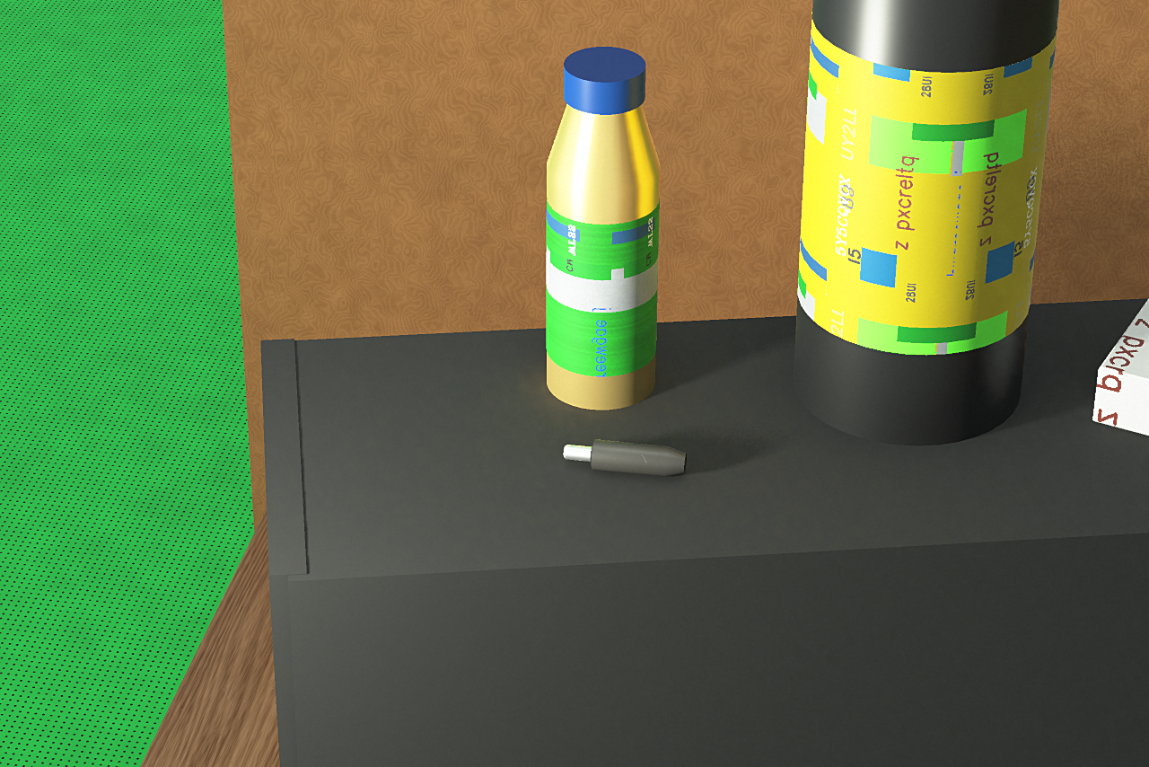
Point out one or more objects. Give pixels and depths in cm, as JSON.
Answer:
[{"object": "bottle", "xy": [602, 235], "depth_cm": 111.2}]

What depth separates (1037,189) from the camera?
1104 mm

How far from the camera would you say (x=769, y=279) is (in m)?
1.971

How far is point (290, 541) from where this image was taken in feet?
3.531

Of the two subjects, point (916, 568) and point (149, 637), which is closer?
point (916, 568)

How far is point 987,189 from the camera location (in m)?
1.080

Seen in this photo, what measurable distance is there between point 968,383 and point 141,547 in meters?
2.388

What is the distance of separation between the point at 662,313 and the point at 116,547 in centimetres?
154.7

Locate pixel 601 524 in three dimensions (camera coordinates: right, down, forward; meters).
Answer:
(0.010, 0.051, 1.087)

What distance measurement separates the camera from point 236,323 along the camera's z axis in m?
3.839

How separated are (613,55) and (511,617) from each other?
0.686 ft

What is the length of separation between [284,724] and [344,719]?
0.073 feet

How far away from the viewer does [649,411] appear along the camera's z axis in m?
1.152

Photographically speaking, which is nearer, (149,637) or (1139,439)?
(1139,439)

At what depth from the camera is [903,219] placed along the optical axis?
108.3 centimetres

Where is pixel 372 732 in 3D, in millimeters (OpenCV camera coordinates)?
(-73, 127, 1095)

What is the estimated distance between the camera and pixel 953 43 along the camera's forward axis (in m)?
1.045

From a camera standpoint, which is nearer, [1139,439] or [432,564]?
[432,564]
